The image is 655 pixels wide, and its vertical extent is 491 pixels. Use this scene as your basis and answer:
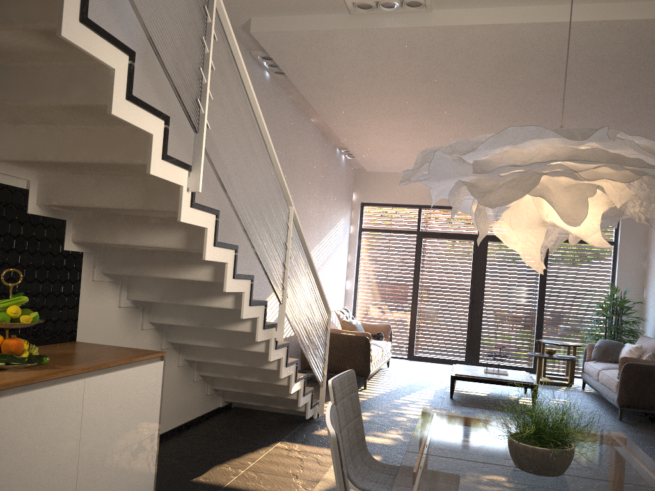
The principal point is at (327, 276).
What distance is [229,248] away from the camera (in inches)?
128

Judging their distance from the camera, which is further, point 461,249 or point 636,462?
point 461,249

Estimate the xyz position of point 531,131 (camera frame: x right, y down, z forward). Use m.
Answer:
(0.62, -0.44, 1.73)

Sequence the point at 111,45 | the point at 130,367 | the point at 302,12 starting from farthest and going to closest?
1. the point at 302,12
2. the point at 130,367
3. the point at 111,45

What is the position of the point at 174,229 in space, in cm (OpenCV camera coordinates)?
(-84, -26, 310)

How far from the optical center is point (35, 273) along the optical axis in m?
3.01

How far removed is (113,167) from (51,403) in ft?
3.56

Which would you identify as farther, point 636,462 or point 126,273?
point 126,273

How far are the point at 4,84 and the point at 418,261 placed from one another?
8812 millimetres

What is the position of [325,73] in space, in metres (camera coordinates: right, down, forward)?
(-0.02, -2.03, 5.64)

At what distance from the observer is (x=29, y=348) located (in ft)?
8.32

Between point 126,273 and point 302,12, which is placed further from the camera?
point 302,12

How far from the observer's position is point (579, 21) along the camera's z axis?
165 inches

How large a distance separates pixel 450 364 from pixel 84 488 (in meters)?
8.53

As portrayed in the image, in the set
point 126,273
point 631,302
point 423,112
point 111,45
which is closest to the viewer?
point 111,45

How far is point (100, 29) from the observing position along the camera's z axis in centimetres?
203

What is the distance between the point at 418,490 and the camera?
71.5 inches

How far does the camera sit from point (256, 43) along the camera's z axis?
17.6ft

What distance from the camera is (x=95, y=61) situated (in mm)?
2222

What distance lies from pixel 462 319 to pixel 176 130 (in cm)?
736

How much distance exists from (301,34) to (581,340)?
7645 millimetres

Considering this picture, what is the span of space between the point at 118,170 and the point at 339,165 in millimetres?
7089

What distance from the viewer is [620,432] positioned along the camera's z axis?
284cm
